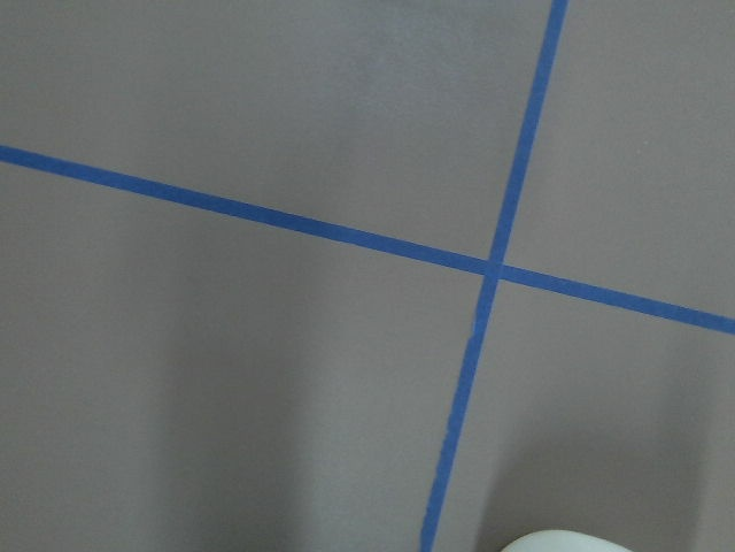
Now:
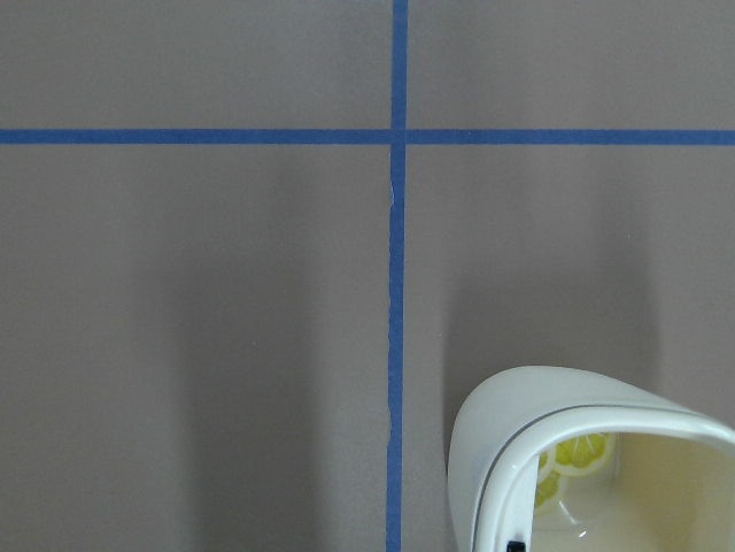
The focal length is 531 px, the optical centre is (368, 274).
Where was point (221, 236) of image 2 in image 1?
[289, 328]
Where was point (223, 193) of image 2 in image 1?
[302, 285]
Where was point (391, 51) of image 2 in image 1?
[506, 182]
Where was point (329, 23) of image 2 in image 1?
[450, 138]
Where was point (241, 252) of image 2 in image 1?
[307, 349]
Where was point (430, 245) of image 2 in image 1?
[499, 385]
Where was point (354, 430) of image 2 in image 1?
out of view
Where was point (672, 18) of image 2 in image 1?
out of view
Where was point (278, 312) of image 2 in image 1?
[330, 419]
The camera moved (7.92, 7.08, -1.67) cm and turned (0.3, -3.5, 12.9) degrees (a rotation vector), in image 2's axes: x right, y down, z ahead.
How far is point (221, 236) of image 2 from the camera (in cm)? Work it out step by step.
In image 1: (289, 328)
Lens distortion: small
With the camera's turn undone = (289, 328) rotated by (-0.3, 3.5, -12.9) degrees = (336, 343)
Shift in x = 336 − 221 = 115 px
Pixels from centre = 336 − 368 = -32 px
Depth = (focal length × move right − pixels from centre × move ahead) / shift = (531 × 7.92 − (-32) × (-1.67)) / 115 = (4205.52 − 53.44) / 115 = 4152.08 / 115 = 36.1 cm
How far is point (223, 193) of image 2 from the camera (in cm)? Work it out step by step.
In image 1: (302, 285)
Lens distortion: small
With the camera's turn undone = (302, 285) rotated by (-0.3, 3.5, -12.9) degrees = (339, 298)
Shift in x = 339 − 223 = 116 px
Pixels from centre = 339 − 368 = -29 px
Depth = (focal length × move right − pixels from centre × move ahead) / shift = (531 × 7.92 − (-29) × (-1.67)) / 116 = (4205.52 − 48.43) / 116 = 4157.09 / 116 = 35.8 cm
